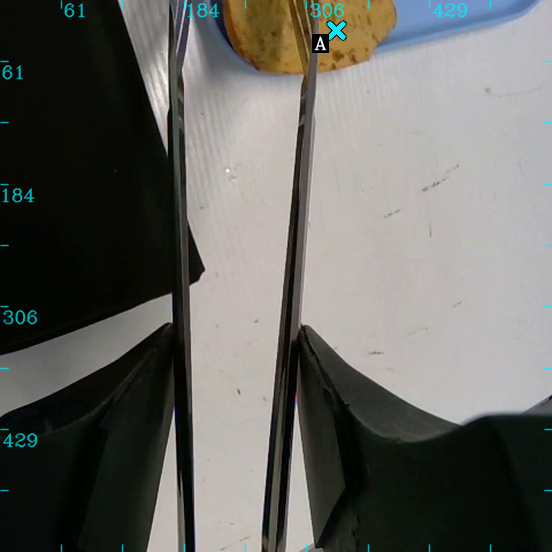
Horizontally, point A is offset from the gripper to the right.
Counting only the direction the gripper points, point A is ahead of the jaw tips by 14.7 centimetres.
